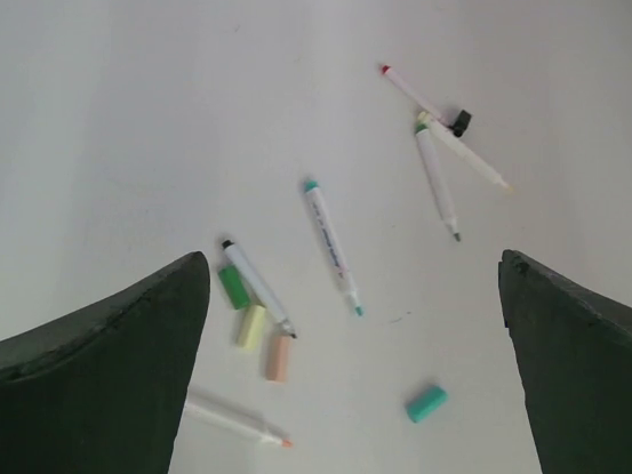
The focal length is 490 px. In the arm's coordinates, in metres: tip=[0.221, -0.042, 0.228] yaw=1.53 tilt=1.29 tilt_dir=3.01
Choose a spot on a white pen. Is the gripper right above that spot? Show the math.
White pen: pixel (233, 251)
Going straight down, the gripper lands at: (268, 344)
Gap right in the image: about -0.030 m
Gap up in the image: about 0.064 m
Image right, in the arm's axes = (cos(yaw), sin(yaw)) = (cos(1.53), sin(1.53)) = (0.041, 0.999)
Image up, in the arm's axes = (-sin(yaw), cos(yaw)) = (-0.999, 0.041)
Move = gap right * image right + gap up * image up = -0.030 * (0.041, 0.999) + 0.064 * (-0.999, 0.041) = (-0.065, -0.027) m
New position = tip + move = (0.221, -0.042) + (-0.065, -0.027) = (0.156, -0.069) m
Length of the move = sqrt((-0.065)^2 + (-0.027)^2) = 0.070 m
Lined up (within 0.02 m)? 0.070 >= 0.02, so no
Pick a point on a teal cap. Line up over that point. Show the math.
Teal cap: pixel (432, 399)
Going straight down, the gripper lands at: (268, 344)
Gap right in the image: about 0.123 m
Gap up in the image: about -0.036 m
Image right, in the arm's axes = (cos(yaw), sin(yaw)) = (cos(1.53), sin(1.53)) = (0.041, 0.999)
Image up, in the arm's axes = (-sin(yaw), cos(yaw)) = (-0.999, 0.041)
Move = gap right * image right + gap up * image up = 0.123 * (0.041, 0.999) + (-0.036) * (-0.999, 0.041) = (0.041, 0.121) m
New position = tip + move = (0.221, -0.042) + (0.041, 0.121) = (0.262, 0.079) m
Length of the move = sqrt(0.041^2 + 0.121^2) = 0.128 m
Lined up to begin with (within 0.02 m)? 0.128 >= 0.02, so no
